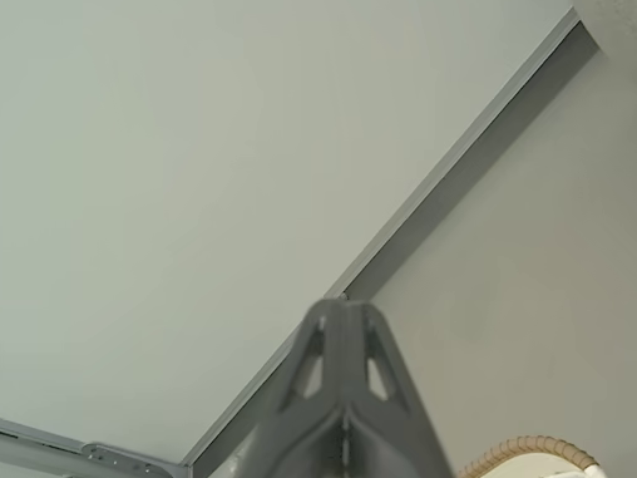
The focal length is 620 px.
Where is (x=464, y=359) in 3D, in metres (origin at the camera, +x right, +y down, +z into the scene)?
(0.168, 0.140, 0.705)

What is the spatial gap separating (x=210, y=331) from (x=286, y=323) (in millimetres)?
109

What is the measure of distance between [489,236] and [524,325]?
0.14 metres

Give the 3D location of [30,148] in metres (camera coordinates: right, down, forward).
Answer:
(-0.319, -0.099, 0.688)

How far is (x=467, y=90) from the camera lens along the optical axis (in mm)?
735

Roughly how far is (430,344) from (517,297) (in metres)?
0.13

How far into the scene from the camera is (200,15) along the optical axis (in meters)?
0.64

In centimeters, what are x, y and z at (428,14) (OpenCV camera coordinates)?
(11.9, -24.3, 67.9)

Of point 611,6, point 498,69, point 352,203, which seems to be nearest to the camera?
point 611,6

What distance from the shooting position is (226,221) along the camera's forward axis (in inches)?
30.65

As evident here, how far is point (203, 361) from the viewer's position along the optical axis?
0.90 m

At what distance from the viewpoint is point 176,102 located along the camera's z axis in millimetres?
687

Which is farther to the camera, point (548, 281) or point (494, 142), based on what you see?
point (494, 142)

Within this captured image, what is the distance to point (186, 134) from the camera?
2.329ft

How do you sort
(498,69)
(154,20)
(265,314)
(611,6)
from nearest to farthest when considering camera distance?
(611,6), (154,20), (498,69), (265,314)

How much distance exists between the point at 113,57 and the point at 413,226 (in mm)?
463

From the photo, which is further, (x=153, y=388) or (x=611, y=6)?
(x=153, y=388)

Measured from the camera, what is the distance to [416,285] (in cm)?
83.6

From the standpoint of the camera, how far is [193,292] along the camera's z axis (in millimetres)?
829

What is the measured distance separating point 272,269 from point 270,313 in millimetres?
77

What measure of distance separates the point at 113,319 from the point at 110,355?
0.07m

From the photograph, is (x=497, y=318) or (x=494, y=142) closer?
(x=497, y=318)

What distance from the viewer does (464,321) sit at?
0.73m
